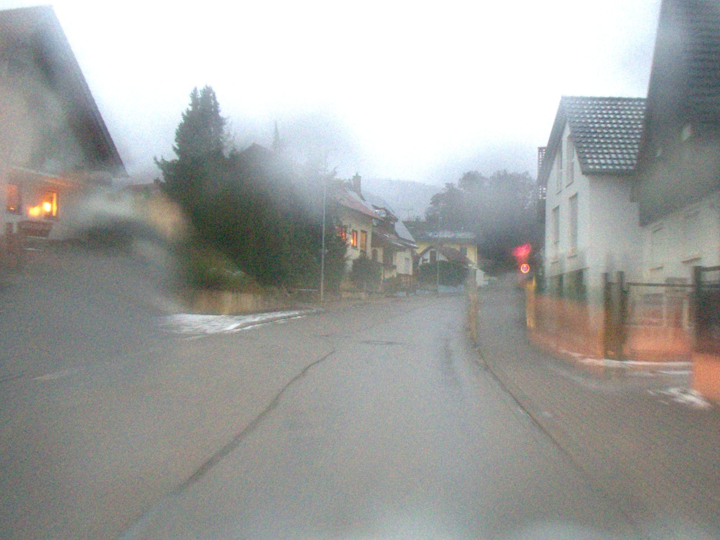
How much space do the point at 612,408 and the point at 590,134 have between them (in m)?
21.7

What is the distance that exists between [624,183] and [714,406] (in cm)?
2019

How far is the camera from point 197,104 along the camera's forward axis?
3901cm

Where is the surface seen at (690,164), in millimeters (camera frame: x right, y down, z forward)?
(8483, -2592, 19682)

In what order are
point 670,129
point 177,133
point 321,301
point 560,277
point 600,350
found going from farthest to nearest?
point 321,301 > point 177,133 > point 560,277 > point 670,129 > point 600,350

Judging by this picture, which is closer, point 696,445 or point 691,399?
point 696,445

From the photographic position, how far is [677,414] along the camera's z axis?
324 inches

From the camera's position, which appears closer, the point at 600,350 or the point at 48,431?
the point at 48,431

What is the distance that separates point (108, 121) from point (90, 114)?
87 cm

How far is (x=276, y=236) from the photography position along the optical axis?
33.4 metres

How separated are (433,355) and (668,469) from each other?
9746mm

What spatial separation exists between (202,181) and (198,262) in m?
7.13

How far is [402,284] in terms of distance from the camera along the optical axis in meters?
63.5

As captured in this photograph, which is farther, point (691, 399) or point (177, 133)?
point (177, 133)

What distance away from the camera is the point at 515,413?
9045mm

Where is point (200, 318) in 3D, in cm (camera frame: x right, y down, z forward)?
(-495, 144, 2477)

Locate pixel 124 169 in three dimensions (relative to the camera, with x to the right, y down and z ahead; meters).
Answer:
(-12.11, -4.93, 41.16)

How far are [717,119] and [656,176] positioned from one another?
5.63 m

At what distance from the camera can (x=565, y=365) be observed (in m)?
13.5

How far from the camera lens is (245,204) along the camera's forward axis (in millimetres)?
33892

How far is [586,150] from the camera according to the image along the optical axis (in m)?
28.1

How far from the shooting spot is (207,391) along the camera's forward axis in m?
10.3

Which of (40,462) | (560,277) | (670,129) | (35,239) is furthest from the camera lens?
(560,277)
